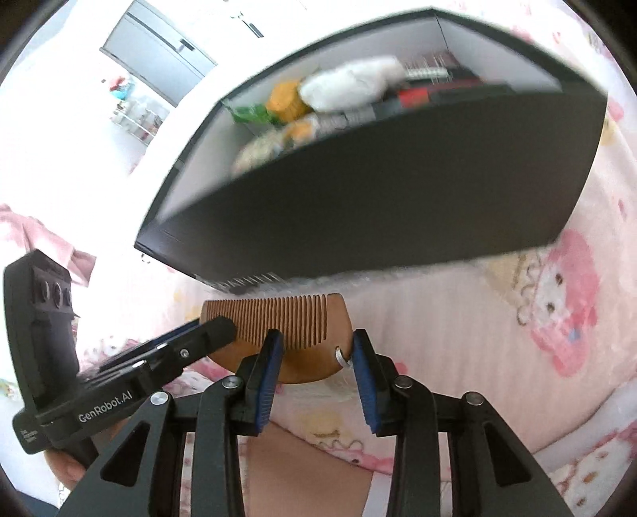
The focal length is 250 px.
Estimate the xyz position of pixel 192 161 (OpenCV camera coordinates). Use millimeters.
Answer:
(-130, -113, 214)

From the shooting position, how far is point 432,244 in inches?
5.44

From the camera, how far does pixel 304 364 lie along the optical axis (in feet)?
0.400

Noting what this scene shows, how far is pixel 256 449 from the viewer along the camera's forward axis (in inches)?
5.90

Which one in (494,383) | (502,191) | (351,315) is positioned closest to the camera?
(502,191)

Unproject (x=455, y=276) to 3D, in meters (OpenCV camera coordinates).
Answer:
(0.098, 0.004, 0.157)

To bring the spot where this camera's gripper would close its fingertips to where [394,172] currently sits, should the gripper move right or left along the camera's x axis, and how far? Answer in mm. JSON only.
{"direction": "right", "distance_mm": 29}

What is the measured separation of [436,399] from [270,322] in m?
0.092

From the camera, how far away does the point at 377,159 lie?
0.083 m

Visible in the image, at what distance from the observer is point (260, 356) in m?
0.095

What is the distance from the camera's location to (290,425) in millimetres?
168

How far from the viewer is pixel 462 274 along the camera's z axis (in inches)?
6.08

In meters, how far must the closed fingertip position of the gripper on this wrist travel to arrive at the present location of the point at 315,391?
0.072

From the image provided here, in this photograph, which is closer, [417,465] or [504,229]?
[417,465]

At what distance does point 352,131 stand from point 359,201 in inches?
1.53

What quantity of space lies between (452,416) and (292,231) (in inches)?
4.58

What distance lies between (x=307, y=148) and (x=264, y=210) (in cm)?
4.5

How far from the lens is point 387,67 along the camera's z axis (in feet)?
0.518

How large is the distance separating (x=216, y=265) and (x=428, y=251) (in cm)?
15.7

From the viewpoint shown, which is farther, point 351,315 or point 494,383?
point 351,315

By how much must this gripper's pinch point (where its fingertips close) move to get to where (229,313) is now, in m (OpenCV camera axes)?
(-0.055, -0.010, 0.014)

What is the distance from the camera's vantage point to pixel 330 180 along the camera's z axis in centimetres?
9.6

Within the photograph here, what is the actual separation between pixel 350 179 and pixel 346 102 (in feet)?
0.460

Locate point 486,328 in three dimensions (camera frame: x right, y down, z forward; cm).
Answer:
(11.5, 3.9, 13.6)

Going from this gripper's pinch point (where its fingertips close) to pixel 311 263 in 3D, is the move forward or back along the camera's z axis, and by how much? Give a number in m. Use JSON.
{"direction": "forward", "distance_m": 0.046}

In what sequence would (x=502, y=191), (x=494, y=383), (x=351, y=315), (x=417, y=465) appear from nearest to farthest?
1. (x=417, y=465)
2. (x=502, y=191)
3. (x=494, y=383)
4. (x=351, y=315)

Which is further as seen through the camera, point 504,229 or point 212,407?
point 504,229
